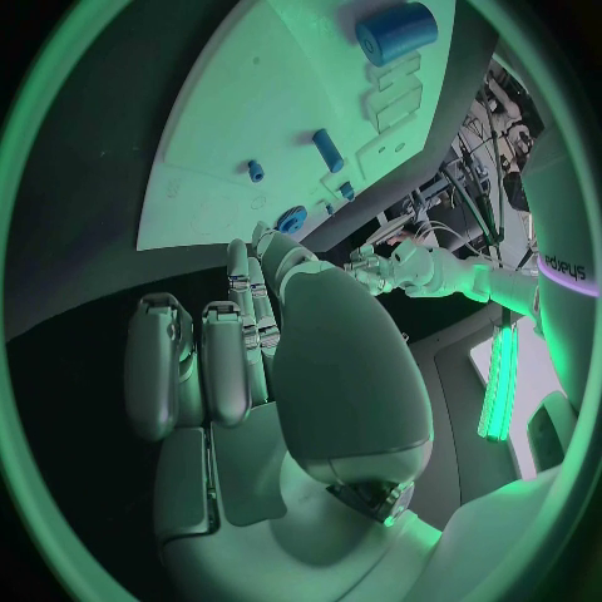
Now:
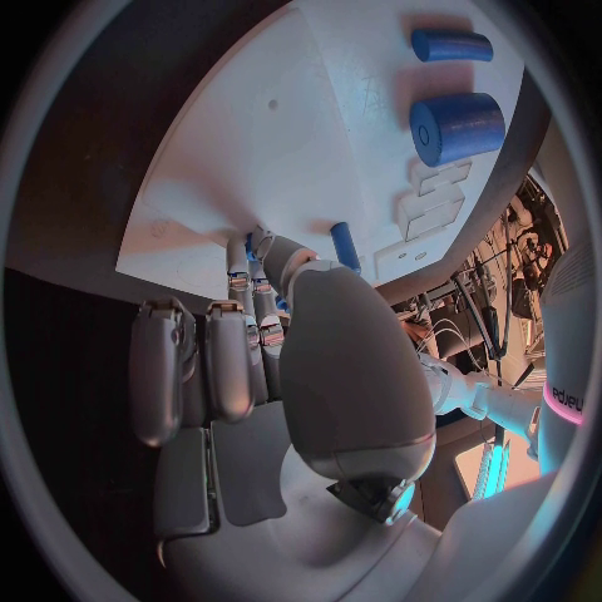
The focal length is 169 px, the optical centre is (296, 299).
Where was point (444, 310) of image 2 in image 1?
[441, 207]
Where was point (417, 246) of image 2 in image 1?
[392, 137]
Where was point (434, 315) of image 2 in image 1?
[431, 213]
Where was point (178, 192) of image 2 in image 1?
[190, 146]
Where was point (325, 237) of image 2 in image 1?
[310, 146]
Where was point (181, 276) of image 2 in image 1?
[194, 229]
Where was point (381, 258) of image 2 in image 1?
[363, 156]
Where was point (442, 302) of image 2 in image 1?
[438, 200]
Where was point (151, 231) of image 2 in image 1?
[166, 194]
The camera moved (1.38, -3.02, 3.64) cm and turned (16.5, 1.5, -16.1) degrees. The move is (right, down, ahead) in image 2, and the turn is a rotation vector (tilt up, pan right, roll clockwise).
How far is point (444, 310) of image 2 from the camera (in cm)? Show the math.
Match in image 1: (441, 207)
Lens distortion: too large to triangulate
Depth by eye ≈ 111.8 cm
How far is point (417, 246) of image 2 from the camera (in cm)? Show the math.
Match in image 1: (392, 137)
Lens distortion: too large to triangulate
Depth by eye ≈ 20.2 cm
